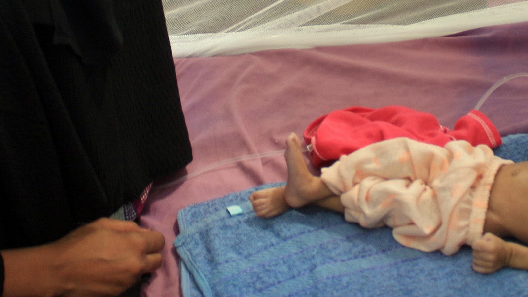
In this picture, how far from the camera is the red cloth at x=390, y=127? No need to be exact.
143 cm
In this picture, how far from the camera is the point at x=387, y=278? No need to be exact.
127 cm
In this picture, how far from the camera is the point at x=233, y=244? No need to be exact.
133 cm
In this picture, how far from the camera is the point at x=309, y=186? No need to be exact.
136 cm
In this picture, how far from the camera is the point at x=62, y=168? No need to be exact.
121 cm
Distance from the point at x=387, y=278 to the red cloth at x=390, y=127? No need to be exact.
22 cm
